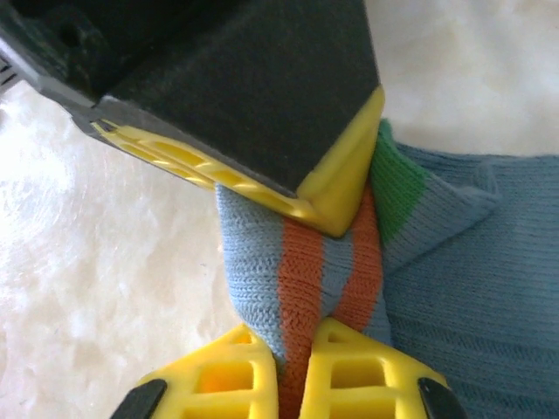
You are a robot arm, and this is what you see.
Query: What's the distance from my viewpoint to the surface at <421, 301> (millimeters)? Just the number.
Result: 101
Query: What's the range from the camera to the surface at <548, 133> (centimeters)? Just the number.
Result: 10.5
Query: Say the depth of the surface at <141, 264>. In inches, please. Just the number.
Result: 5.5
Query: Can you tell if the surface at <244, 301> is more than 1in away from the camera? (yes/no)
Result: yes
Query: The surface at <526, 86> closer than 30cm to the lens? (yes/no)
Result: yes
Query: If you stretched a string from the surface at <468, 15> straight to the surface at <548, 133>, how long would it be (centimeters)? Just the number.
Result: 5.2
